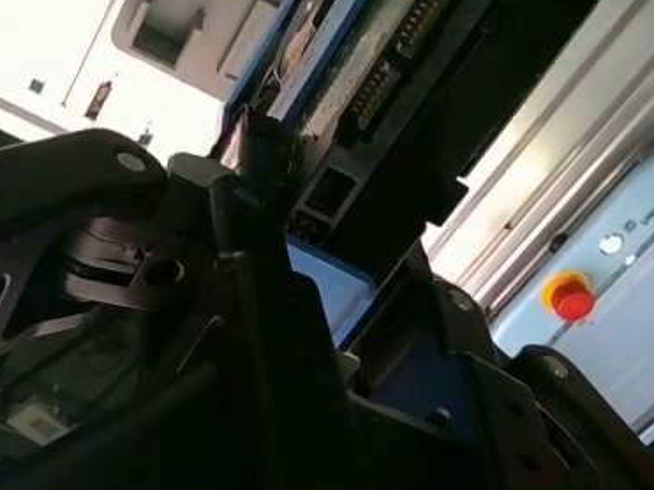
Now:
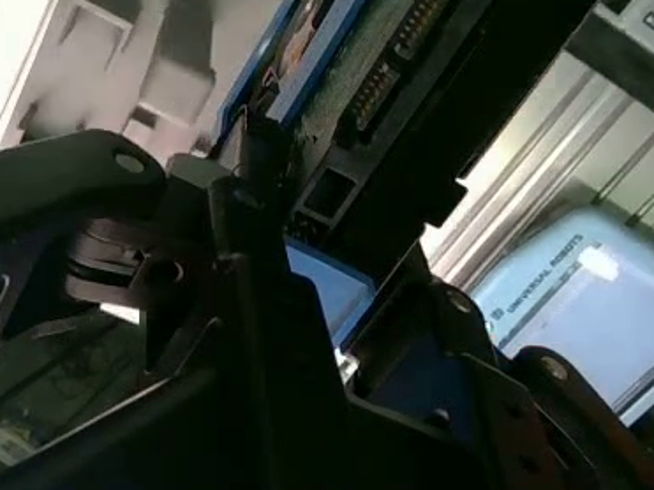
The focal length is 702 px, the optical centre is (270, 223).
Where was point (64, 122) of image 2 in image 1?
[184, 6]
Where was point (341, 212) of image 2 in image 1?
moved
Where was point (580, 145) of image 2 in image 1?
out of view
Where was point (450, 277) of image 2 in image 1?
[573, 192]
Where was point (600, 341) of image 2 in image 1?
out of view
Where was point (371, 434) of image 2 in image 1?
on the gripper
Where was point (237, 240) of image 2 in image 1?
on the gripper
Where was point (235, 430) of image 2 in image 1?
on the gripper
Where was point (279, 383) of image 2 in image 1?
on the gripper
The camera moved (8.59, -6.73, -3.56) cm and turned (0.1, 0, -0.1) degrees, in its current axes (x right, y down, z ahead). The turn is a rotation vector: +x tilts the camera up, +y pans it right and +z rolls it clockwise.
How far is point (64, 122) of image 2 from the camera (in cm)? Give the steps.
Match in image 1: (184, 6)
Lens distortion: small
Corrected for the turn = (184, 6) rotated by (-0.1, 0, 0.1) degrees = (184, 7)
Parallax in x = 184 - 64 = 120 px
Pixels from centre = 184 - 270 = -86 px
Depth = (focal length * move right - pixels from centre * move ahead) / parallax = (702 * 8.59 - (-86) * (-3.56)) / 120 = (6030.18 - 306.16) / 120 = 5724.02 / 120 = 47.7 cm
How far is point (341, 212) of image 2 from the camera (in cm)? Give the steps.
Match in image 1: it moved, so can't triangulate
Depth by eye ~ 12.8 cm
